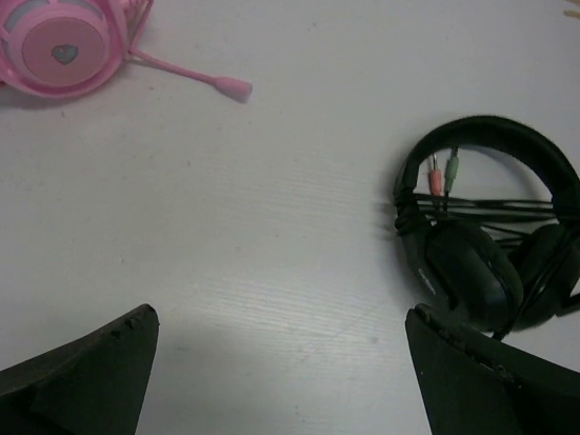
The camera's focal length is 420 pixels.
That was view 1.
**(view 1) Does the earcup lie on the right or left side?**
right

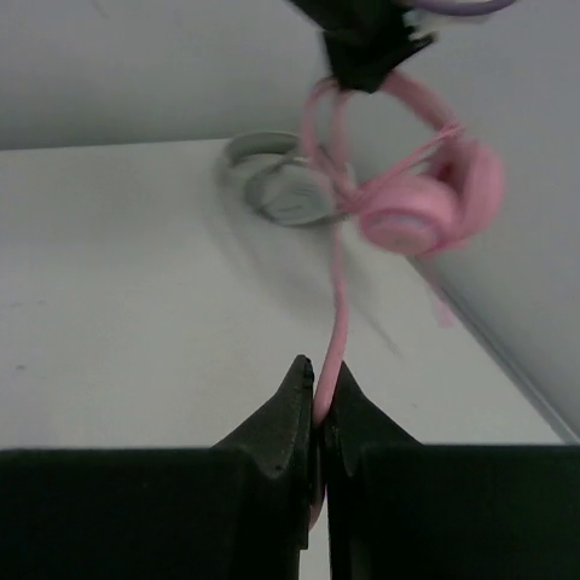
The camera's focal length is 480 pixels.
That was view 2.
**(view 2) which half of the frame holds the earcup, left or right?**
right

